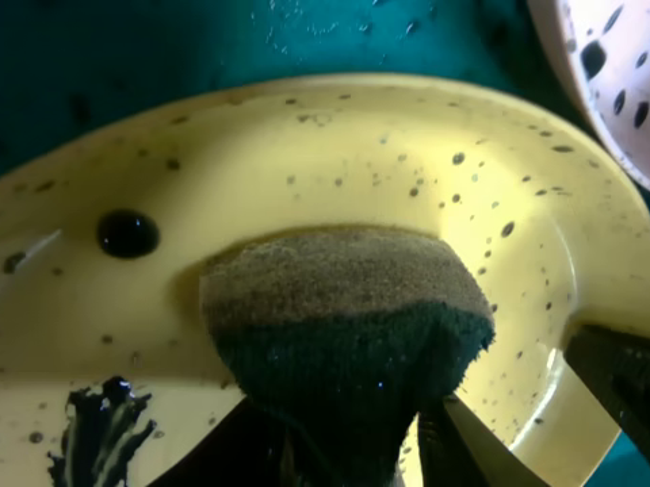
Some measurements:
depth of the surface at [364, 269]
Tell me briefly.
Roughly 81 millimetres.
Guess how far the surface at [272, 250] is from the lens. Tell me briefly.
Looks like 83 millimetres.
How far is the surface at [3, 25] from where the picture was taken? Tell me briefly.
The surface at [3, 25] sits about 61 millimetres away.
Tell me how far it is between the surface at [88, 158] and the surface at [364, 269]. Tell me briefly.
They're about 47 millimetres apart.
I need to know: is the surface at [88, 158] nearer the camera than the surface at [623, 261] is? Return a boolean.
true
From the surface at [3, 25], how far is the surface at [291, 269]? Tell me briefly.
Somewhere around 54 millimetres.
